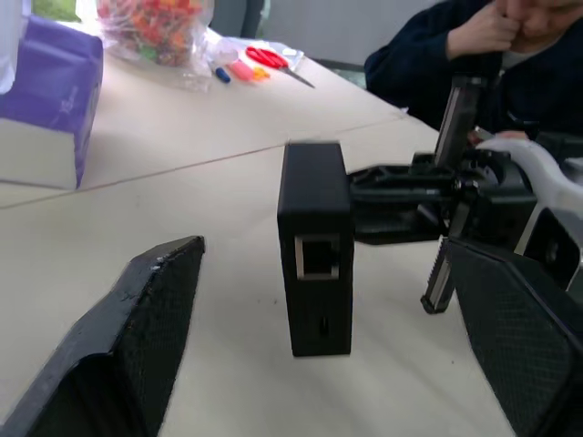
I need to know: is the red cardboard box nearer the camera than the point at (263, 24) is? I can't see the red cardboard box here.
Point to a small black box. (315, 240)
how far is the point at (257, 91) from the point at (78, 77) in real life 330 millimeters.
